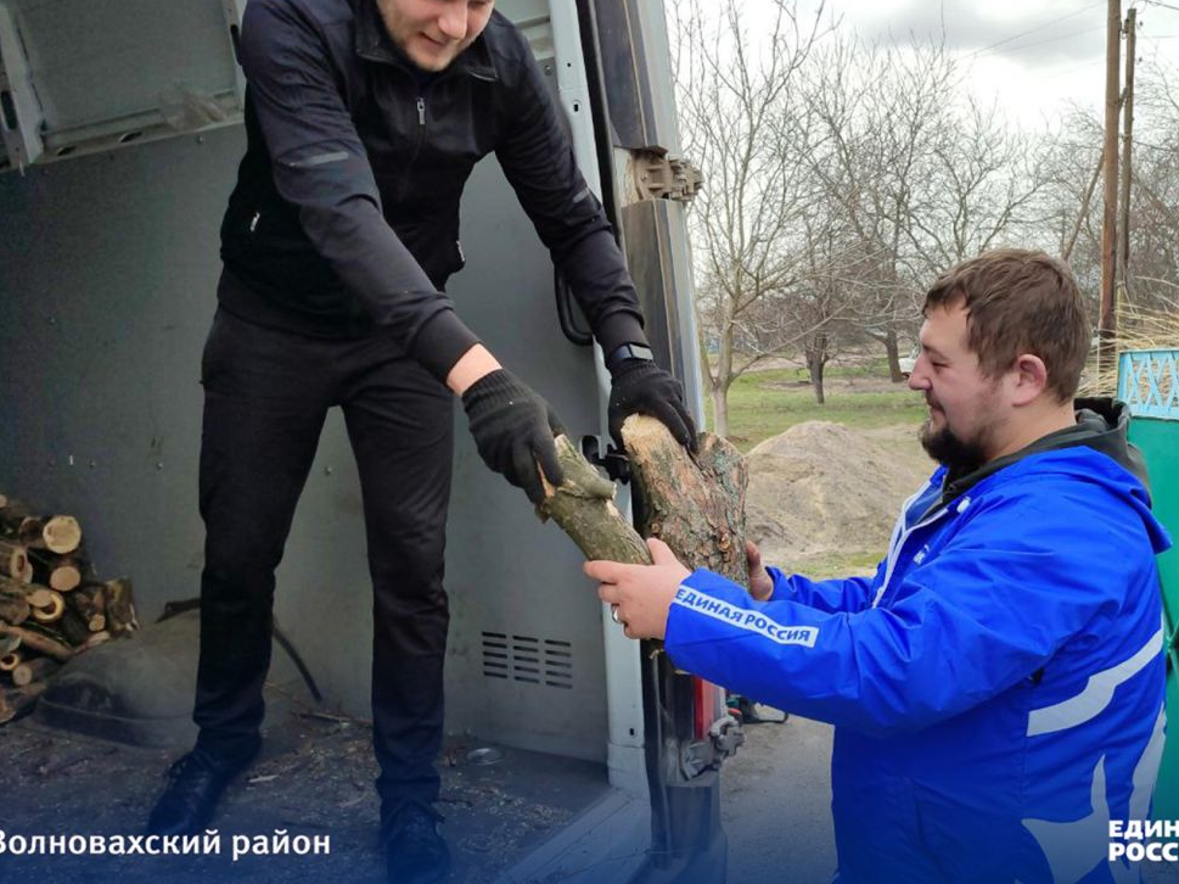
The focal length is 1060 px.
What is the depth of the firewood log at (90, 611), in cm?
336.9
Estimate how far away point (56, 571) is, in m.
3.434
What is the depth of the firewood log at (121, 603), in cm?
337.7
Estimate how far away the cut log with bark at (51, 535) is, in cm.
345.1
